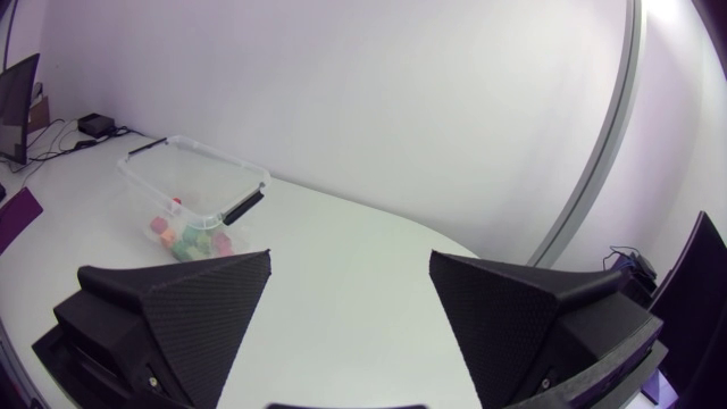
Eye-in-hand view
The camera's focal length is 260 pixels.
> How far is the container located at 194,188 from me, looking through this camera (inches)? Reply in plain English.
In camera coordinates, the container located at 194,188 has a depth of 20.1 inches.
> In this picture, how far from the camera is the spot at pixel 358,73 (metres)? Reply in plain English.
The distance between the lens and the spot at pixel 358,73 is 0.637 metres.
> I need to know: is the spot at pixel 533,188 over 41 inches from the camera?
No.
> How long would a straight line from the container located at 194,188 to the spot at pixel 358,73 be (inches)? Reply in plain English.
A string stretched from the container located at 194,188 to the spot at pixel 358,73 would measure 19.7 inches.
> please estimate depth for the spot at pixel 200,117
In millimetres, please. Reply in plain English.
The spot at pixel 200,117 appears at a camera distance of 742 millimetres.
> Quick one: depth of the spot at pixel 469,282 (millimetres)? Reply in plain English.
Relative to the camera, the spot at pixel 469,282 sits at a depth of 72 millimetres.
